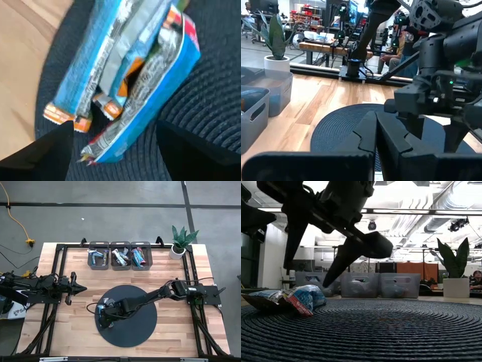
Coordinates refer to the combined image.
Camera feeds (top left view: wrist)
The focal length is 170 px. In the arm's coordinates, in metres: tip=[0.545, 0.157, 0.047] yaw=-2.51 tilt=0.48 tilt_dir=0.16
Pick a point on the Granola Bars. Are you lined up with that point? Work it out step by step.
Granola Bars: at (140, 92)
Where the gripper would land: (123, 120)
Offset right in the image ~ 0.011 m
Offset up in the image ~ 0.020 m
Image right, in the arm's axes = (cos(yaw), sin(yaw)) = (cos(-2.51), sin(-2.51)) = (-0.807, -0.590)
Image up, in the arm's axes = (-sin(yaw), cos(yaw)) = (0.590, -0.807)
Move = offset right * image right + offset up * image up = 0.011 * (-0.807, -0.590) + 0.020 * (0.590, -0.807) = (0.003, -0.023) m
New position = tip + move = (0.545, 0.157) + (0.003, -0.023) = (0.548, 0.134) m
Length of the move = sqrt(0.003**2 + (-0.023)**2) = 0.023 m
Lined up (within 0.02 m)? 0.023 >= 0.02, so no
